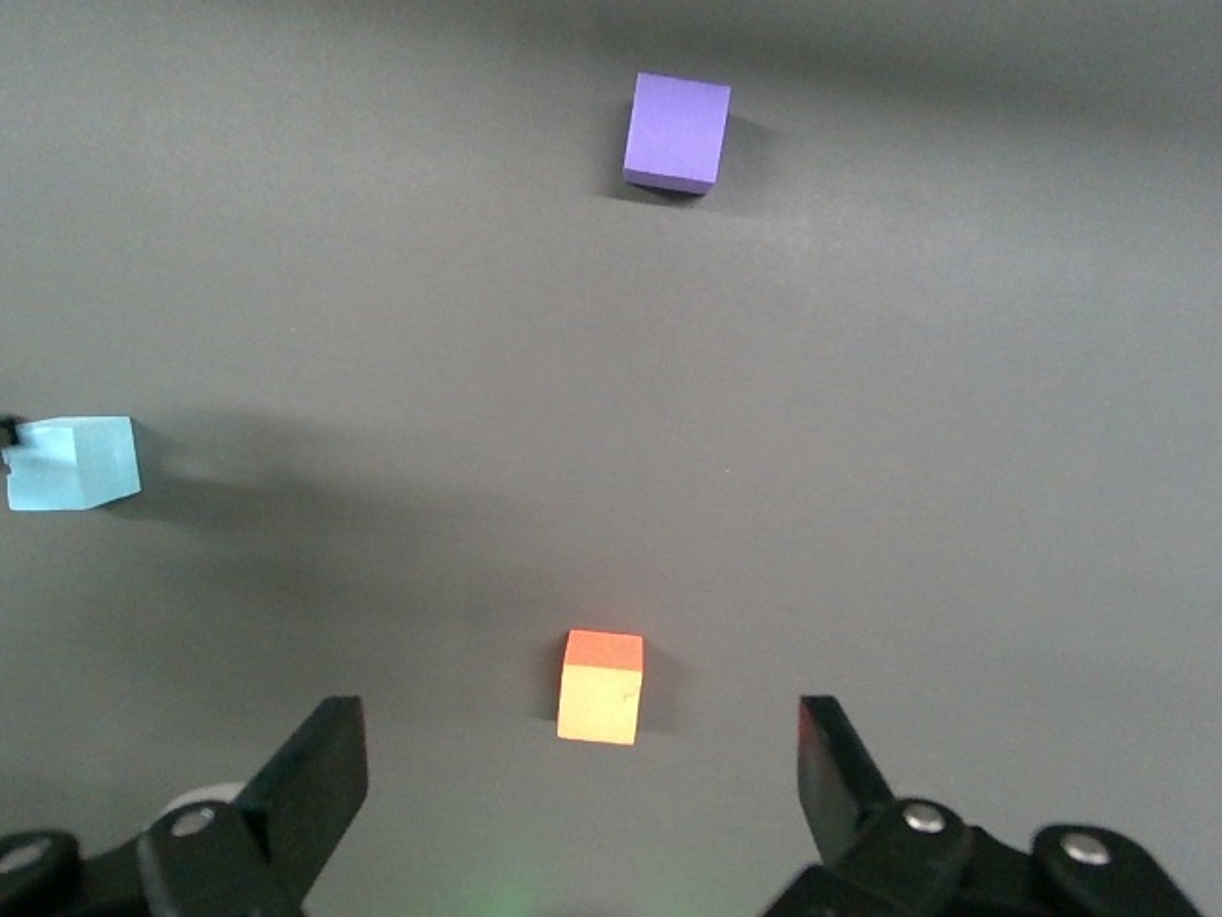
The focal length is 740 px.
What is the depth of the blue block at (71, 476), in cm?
54.3
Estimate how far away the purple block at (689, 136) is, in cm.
48.5
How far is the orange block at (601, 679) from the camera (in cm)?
56.7
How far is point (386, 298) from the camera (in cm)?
56.1
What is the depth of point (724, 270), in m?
0.550
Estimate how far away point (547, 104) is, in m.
0.529
